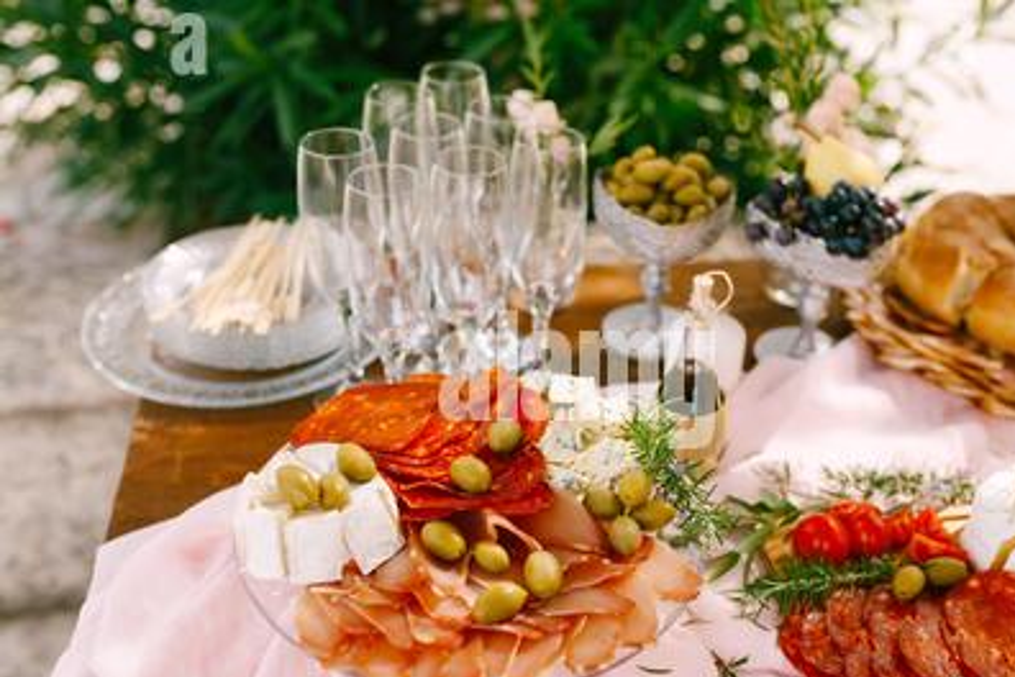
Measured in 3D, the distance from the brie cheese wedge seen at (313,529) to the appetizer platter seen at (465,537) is 0.10 m.
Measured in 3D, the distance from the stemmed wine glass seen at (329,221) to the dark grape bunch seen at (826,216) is 0.39 m.
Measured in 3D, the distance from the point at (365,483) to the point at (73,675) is 0.25 m.
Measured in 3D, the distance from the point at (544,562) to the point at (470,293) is 0.38 m.
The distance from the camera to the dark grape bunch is 1.55 m.
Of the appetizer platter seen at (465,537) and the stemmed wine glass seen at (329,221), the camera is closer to the appetizer platter.
